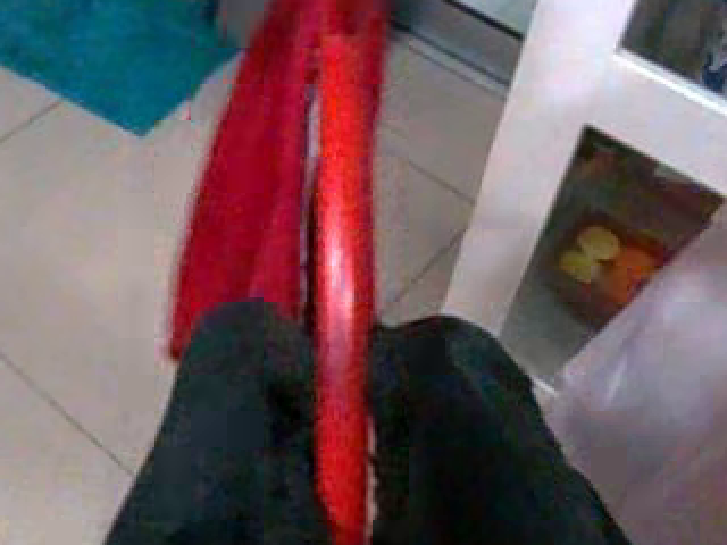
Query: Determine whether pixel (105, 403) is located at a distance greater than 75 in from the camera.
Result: no
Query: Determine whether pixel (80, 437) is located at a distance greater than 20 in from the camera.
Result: yes
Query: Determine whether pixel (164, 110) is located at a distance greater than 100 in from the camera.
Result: no
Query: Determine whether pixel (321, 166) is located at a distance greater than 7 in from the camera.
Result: no
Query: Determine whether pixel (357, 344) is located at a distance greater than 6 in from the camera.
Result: no
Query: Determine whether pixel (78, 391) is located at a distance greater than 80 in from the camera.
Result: no
